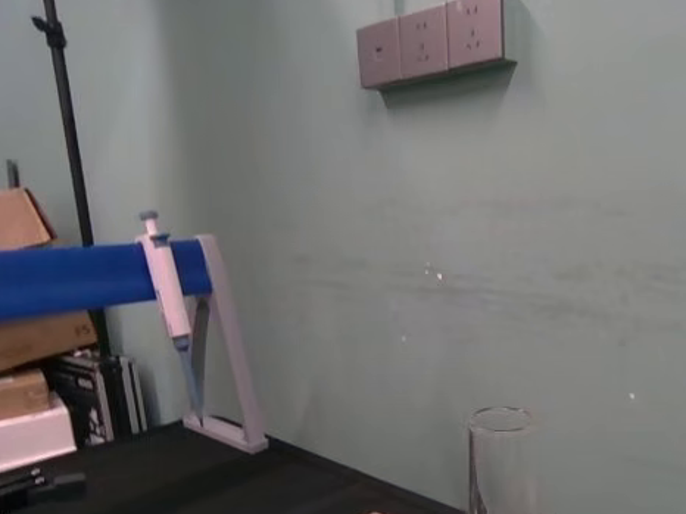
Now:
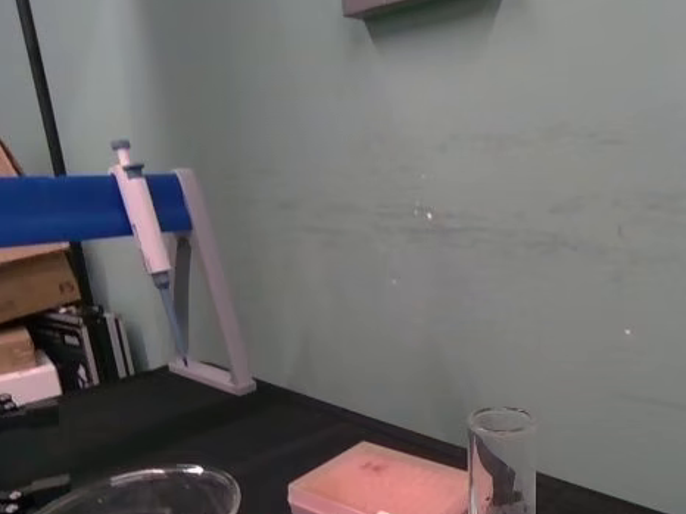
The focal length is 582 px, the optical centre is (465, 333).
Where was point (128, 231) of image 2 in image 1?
[152, 297]
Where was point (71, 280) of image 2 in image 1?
[88, 324]
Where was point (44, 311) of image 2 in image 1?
[60, 354]
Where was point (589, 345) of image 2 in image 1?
[594, 407]
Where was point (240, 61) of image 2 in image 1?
[261, 123]
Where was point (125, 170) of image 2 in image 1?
[152, 239]
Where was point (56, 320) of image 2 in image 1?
[71, 363]
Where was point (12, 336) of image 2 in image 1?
[27, 379]
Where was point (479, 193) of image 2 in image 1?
[488, 257]
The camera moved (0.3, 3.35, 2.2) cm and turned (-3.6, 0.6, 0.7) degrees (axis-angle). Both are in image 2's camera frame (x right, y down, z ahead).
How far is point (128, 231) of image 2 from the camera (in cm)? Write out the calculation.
Same point in image 1: (152, 297)
Lens distortion: small
Corrected for the turn = (152, 297) rotated by (3.6, -0.6, -0.7) degrees = (142, 264)
Shift in y = 264 - 231 = 33 px
Pixels from centre = 264 - 333 = -69 px
Depth = (focal length · move down - pixels from centre · move ahead) / shift = (582 · 3.35 - (-69) · 2.2) / 33 = (1949.7 - (-151.8)) / 33 = 2101.5 / 33 = 63.7 cm
